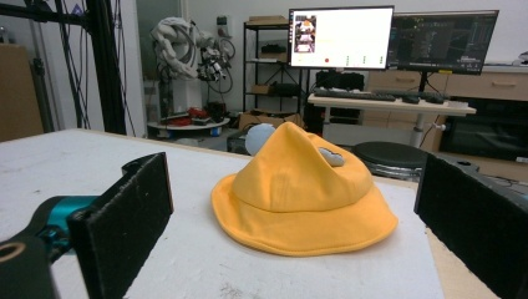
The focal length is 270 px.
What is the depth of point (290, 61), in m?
1.79
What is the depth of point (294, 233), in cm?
26.9
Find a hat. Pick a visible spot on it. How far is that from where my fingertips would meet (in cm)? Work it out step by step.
Where the fingertips would meet: at (285, 164), depth ~ 11.2 cm
Hat: at (301, 192), depth ~ 28.7 cm
Forward = object depth - fingertip depth = 28.7 - 11.2 = 17.5 cm
Right of the fingertips ~ 3.2 cm
Down from the fingertips ~ 3.9 cm
Total distance = sqrt(forward**2 + right**2 + down**2) = sqrt(17.5**2 + 3.2**2 + 3.9**2) = 18.2 cm
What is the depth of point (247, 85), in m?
3.62
